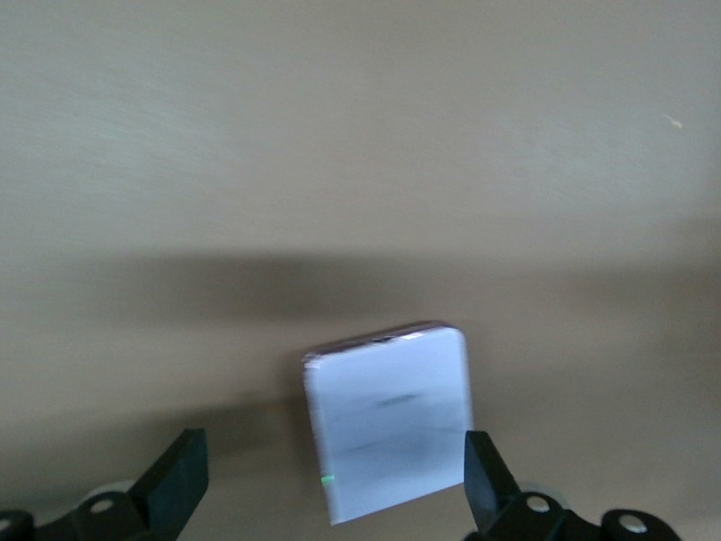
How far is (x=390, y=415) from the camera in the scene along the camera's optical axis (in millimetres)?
193

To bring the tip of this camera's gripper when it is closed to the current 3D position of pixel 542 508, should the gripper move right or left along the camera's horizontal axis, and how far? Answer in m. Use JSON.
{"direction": "right", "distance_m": 0.052}

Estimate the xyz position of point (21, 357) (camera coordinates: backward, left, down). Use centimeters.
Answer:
(-16.6, 13.2, 3.2)

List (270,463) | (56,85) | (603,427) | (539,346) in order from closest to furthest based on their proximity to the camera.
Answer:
(56,85) < (270,463) < (539,346) < (603,427)

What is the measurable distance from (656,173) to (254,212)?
224 millimetres

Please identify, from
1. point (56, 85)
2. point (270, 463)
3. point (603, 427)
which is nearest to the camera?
point (56, 85)

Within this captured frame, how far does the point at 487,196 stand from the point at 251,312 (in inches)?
4.89

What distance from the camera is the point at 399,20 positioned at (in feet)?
0.610

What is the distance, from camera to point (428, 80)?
0.194m

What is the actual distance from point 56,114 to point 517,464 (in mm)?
274

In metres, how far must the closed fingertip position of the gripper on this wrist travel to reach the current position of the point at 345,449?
0.028

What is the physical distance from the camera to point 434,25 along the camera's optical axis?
19.1cm

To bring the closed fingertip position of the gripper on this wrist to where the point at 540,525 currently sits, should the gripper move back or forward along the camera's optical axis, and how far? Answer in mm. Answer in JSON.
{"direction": "back", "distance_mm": 68}

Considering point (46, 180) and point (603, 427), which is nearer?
point (46, 180)

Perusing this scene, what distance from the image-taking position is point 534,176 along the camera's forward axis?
0.723ft

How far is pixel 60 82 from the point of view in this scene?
15.7 centimetres

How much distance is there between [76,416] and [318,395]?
0.098 meters

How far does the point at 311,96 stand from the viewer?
17.9cm

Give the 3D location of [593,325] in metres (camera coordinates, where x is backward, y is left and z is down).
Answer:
(-0.249, -0.131, 0.028)

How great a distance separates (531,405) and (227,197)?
194 mm

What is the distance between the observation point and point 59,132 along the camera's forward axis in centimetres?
15.9

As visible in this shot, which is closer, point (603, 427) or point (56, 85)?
point (56, 85)

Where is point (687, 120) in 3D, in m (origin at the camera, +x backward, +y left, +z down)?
(-0.247, -0.185, -0.089)

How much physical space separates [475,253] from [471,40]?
0.098 meters

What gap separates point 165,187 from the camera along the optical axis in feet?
0.556

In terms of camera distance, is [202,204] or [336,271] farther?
[336,271]

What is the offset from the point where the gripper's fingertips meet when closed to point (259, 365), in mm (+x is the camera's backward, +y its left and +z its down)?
(-27, 35, -23)
